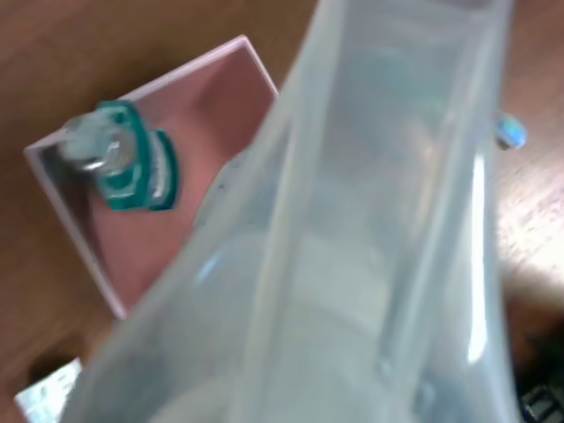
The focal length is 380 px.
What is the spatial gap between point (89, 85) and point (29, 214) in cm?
14.2

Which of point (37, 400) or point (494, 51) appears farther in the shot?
point (494, 51)

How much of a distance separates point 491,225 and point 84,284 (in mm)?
428

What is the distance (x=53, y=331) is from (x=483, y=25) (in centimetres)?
55.1

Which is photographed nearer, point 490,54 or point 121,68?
point 121,68

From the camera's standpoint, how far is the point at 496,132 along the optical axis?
0.407 meters

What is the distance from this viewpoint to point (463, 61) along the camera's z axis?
408mm

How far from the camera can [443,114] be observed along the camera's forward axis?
0.405 meters

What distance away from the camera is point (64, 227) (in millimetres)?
379

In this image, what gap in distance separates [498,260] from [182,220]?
1.104 feet

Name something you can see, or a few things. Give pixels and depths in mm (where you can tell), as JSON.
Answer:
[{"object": "teal bottle", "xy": [129, 170], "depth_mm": 242}, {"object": "clear plastic bottle", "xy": [375, 236]}]

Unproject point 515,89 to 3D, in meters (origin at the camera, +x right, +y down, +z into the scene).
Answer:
(0.253, -0.132, 0.409)

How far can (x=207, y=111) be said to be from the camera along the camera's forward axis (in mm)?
382

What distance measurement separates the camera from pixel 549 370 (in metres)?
0.398

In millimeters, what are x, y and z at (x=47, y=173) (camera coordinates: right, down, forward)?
(-183, -30, 297)

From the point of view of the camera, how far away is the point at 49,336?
377 millimetres

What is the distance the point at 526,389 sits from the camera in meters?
0.399

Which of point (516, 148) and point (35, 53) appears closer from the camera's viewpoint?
point (35, 53)
